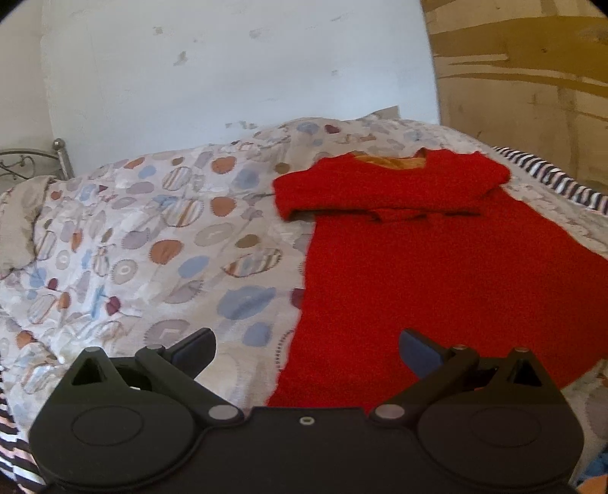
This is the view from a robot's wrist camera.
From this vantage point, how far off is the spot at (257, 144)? 0.648 meters
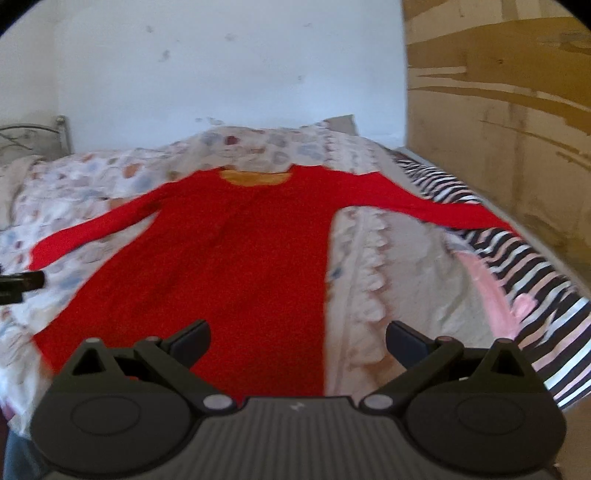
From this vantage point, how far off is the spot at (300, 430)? 0.047 meters
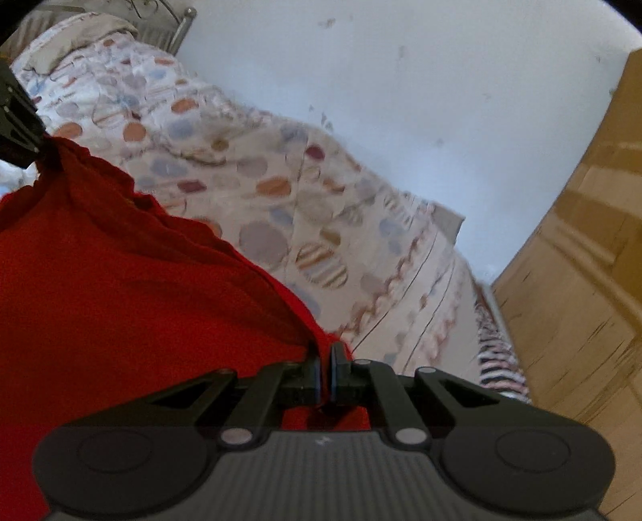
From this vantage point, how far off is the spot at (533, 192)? 1.104 meters
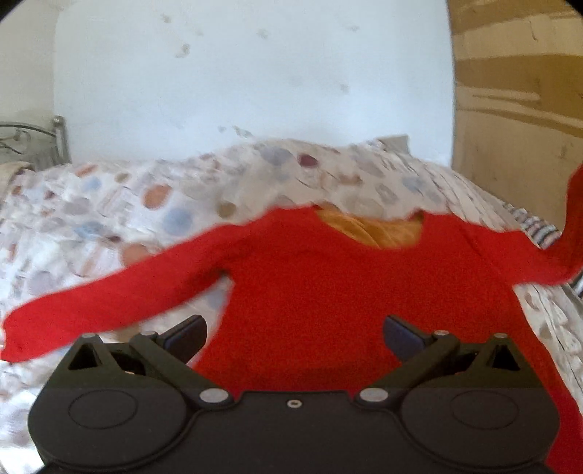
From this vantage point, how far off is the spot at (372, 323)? 0.246 meters
